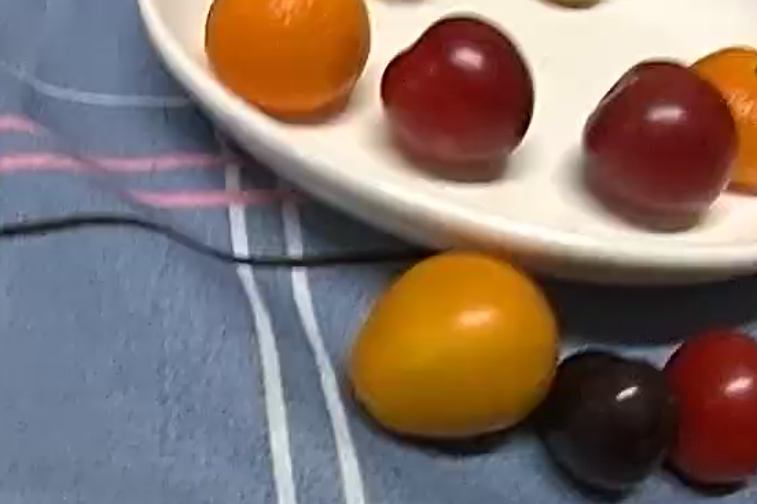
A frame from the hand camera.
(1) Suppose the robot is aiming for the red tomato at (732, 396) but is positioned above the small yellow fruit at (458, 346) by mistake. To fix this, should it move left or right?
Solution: Right
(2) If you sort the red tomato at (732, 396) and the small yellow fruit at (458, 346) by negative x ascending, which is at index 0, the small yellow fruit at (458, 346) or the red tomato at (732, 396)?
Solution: The red tomato
